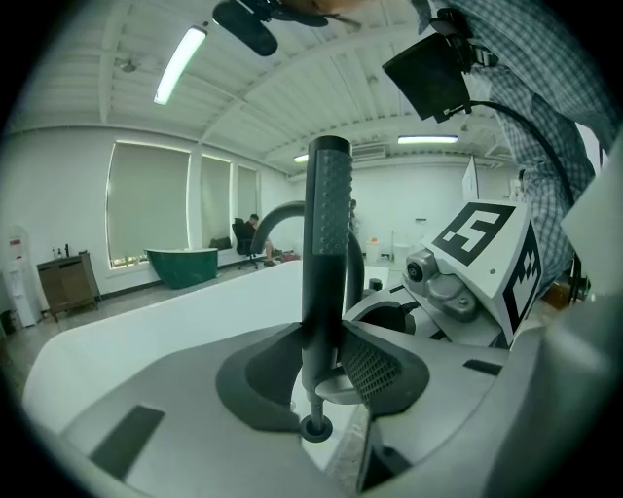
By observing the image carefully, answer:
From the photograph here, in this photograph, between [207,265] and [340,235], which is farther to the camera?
[207,265]

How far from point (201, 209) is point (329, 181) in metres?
3.58

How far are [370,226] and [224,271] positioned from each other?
378.4cm

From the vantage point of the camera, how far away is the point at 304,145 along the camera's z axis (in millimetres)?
2823

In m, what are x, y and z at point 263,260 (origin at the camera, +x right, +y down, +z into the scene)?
(-1.291, 0.281, 3.506)

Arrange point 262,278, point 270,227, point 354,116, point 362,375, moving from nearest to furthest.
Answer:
1. point 362,375
2. point 270,227
3. point 262,278
4. point 354,116

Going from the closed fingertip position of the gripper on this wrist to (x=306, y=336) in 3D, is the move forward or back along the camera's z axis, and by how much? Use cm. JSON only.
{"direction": "back", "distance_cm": 2.3}

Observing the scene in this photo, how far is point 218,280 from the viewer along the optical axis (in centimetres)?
230.1

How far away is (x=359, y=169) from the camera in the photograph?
3.75 meters

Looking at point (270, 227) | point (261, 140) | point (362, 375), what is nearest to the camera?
point (362, 375)

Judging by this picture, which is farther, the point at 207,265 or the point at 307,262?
the point at 207,265

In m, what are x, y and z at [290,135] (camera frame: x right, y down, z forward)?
(-0.542, -2.444, 2.694)

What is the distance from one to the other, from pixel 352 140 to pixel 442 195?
2.60 m

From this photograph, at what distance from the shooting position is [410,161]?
2.93m

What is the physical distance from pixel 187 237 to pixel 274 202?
97.26 inches

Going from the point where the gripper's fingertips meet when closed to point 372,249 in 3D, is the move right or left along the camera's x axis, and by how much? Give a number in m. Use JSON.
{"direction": "right", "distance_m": 1.349}

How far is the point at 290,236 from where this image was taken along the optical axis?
4827mm

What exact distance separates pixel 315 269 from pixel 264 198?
4.26 meters

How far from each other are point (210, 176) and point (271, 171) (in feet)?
5.76

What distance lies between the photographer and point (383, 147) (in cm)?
280.1

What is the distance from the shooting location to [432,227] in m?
3.18

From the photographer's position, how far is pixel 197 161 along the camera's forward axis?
2310mm

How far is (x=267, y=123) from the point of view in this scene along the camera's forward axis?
2.20 meters

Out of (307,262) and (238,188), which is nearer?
(307,262)

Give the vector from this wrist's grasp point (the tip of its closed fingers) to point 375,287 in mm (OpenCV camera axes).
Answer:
(183, 71, 337)

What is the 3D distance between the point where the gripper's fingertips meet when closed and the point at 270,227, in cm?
17.6

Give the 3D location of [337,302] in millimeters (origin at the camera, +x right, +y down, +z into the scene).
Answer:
(12, 31, 82)
